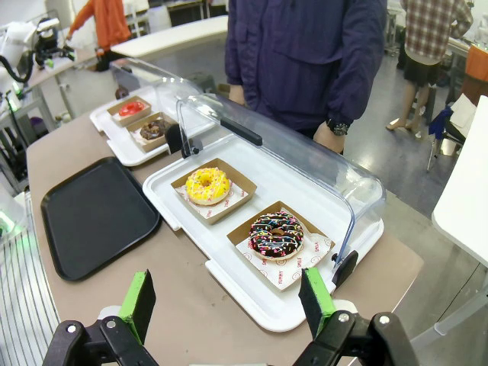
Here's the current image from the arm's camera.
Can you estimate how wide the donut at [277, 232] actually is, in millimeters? around 91 millimeters
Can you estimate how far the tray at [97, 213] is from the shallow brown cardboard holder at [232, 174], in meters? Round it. around 0.33 meters
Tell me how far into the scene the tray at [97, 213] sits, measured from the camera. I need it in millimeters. around 576 millimeters
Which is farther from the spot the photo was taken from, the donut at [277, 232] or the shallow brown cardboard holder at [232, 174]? the shallow brown cardboard holder
